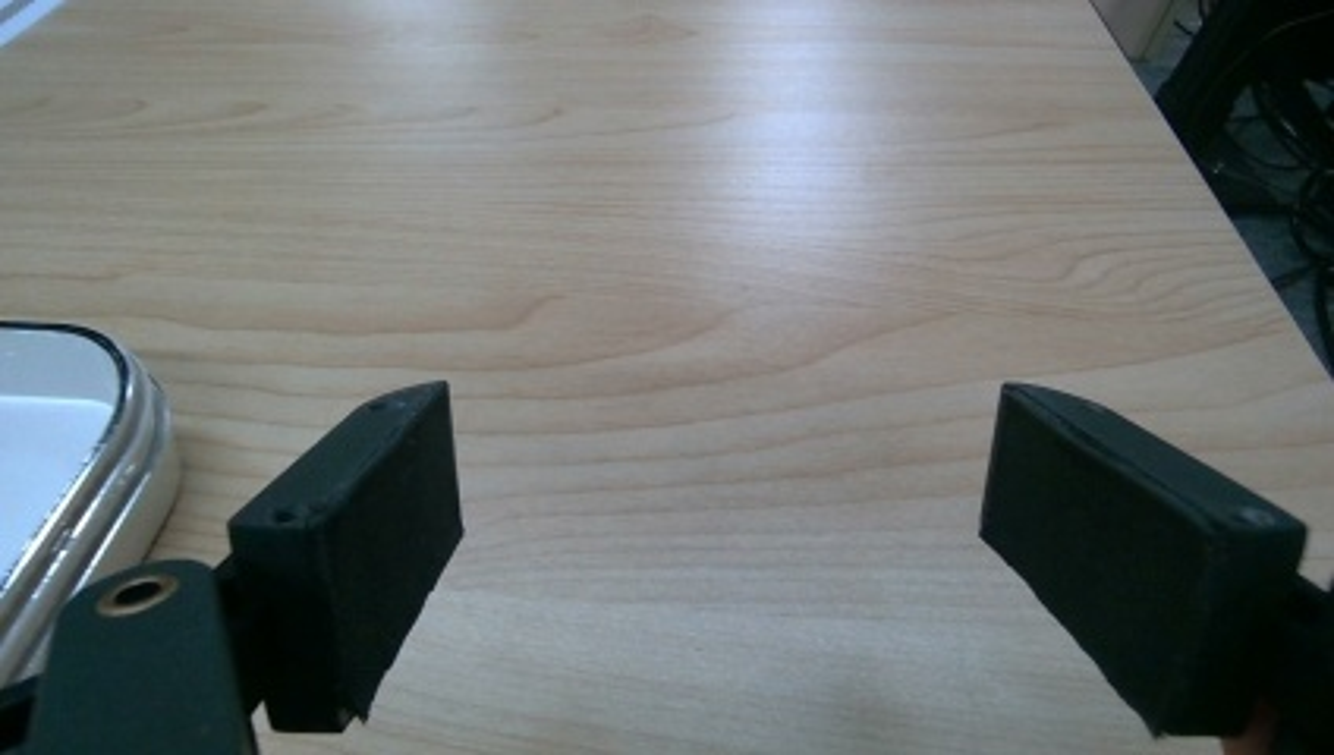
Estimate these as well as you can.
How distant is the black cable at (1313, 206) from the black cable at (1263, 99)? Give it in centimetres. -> Looks like 19.9 cm.
